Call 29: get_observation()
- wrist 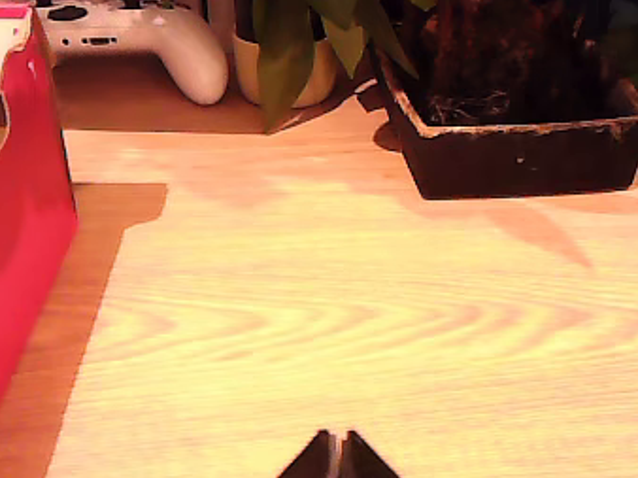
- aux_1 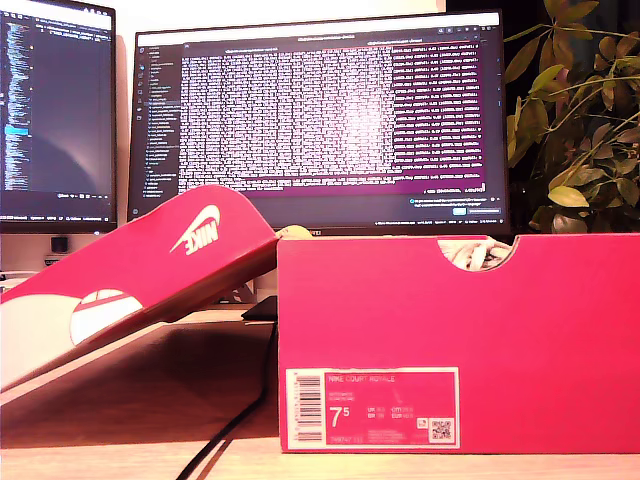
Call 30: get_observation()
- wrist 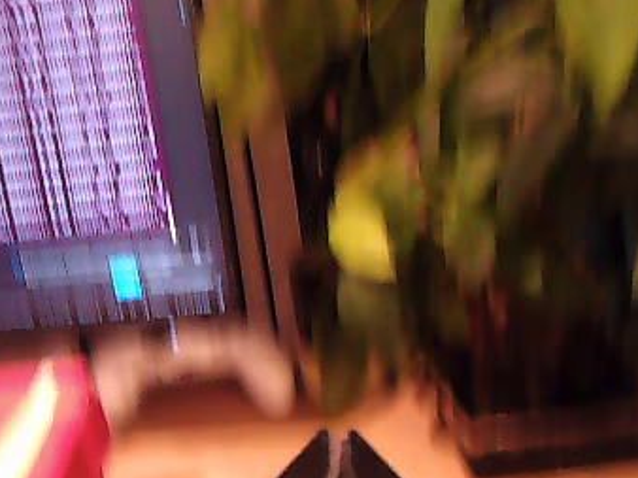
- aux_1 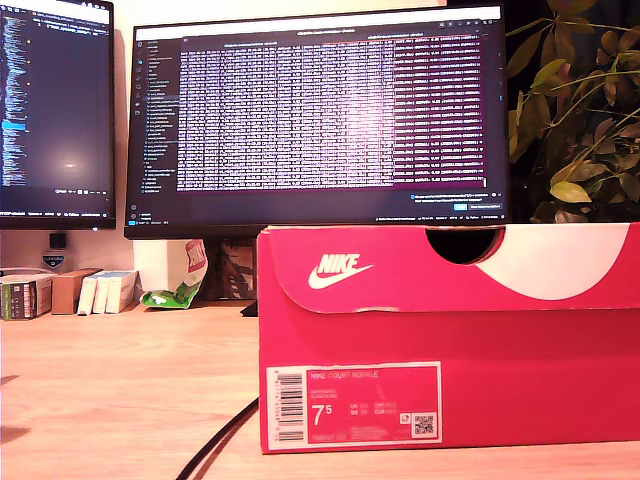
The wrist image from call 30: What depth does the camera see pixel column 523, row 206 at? 45.4 cm
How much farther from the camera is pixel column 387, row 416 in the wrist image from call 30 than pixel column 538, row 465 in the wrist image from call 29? 30.4 cm
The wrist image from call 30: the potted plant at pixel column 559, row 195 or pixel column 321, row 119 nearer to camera the potted plant at pixel column 559, row 195
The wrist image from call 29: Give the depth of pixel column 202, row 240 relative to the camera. 42.5 cm
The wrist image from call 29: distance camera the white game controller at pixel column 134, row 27 56.0 cm
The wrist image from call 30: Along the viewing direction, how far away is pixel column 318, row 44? 55.2 cm
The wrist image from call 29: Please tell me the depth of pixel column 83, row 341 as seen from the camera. 36.0 cm
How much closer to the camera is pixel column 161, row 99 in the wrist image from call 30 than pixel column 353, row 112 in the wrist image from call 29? 7.3 cm
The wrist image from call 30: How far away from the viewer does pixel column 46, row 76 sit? 48.1 cm
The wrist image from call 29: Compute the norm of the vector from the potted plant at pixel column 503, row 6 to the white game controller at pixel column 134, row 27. 23.3 cm
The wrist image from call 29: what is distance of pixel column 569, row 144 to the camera 44.1 cm
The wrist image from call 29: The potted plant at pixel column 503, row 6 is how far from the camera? 48.4 cm
